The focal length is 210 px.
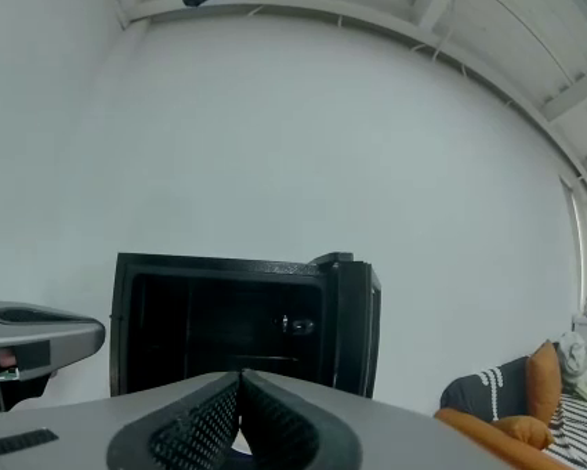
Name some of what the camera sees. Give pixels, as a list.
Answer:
- white wall (319, 145)
- orange sofa (506, 444)
- black fridge (207, 325)

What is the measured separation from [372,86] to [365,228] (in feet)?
1.967

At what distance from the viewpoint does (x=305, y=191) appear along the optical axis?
50.6cm

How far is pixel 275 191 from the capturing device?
485 millimetres

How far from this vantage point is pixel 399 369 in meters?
0.451

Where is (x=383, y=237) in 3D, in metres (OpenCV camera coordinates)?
(0.225, 0.002, 0.530)

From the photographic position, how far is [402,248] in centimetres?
53.9

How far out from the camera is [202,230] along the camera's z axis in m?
0.416

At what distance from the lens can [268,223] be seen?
0.459m

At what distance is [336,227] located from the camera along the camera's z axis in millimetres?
500

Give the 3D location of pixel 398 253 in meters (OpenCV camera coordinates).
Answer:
(0.269, 0.042, 0.531)

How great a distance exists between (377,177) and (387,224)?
134mm

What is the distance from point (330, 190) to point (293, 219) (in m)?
0.128

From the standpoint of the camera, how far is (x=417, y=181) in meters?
0.628
